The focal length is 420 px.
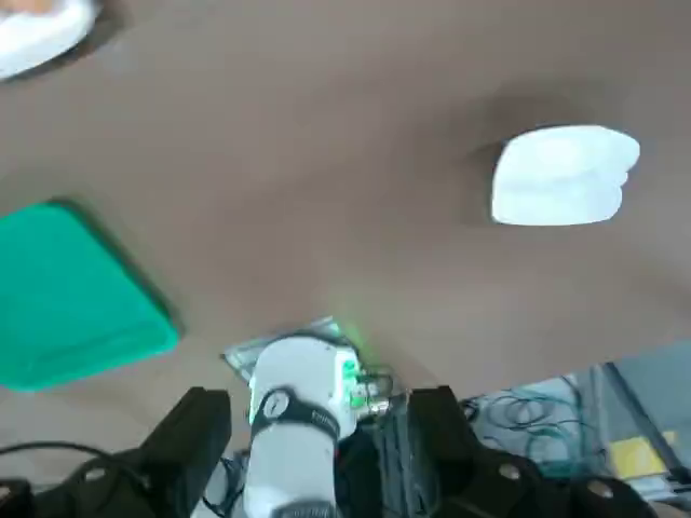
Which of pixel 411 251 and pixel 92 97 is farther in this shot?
pixel 411 251

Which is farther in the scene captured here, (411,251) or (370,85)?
(411,251)

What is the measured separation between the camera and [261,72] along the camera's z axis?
41.9 centimetres

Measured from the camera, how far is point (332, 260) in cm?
55.8

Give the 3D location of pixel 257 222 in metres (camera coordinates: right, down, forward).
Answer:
(-0.114, -0.051, 0.522)

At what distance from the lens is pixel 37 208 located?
0.484 meters

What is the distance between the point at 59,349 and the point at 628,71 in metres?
0.838

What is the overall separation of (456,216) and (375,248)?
0.110 metres

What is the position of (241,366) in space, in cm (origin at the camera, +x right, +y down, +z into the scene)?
(-17.5, 16.8, 67.9)

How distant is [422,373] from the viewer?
70.6 cm

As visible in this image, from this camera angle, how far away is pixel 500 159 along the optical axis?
43.8 centimetres

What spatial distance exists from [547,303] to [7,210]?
0.731m

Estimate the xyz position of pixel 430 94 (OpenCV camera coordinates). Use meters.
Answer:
(0.085, -0.176, 0.433)

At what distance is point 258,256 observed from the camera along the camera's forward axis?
0.553 metres

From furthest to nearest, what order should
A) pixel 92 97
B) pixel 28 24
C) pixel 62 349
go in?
1. pixel 62 349
2. pixel 92 97
3. pixel 28 24

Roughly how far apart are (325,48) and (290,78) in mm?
45

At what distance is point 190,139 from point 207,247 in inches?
5.67

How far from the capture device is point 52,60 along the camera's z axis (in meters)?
0.411

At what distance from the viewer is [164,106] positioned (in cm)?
43.7

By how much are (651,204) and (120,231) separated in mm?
668

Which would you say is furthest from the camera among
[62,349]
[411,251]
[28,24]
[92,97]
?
[62,349]

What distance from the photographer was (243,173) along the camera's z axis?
0.482 m

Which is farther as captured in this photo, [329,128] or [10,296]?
[10,296]
